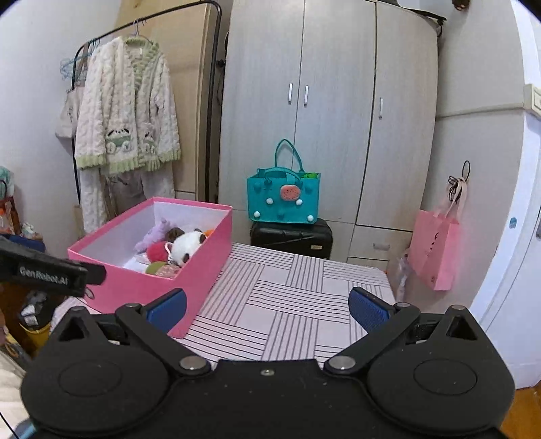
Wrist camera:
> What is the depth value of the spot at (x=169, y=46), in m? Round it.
approximately 1.04 m
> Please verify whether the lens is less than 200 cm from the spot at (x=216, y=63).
yes
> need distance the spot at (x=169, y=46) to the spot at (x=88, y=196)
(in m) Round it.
approximately 0.93 m
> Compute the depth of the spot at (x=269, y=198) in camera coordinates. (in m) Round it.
approximately 1.04 m
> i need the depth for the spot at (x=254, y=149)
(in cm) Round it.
approximately 114 cm
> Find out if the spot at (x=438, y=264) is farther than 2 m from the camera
no
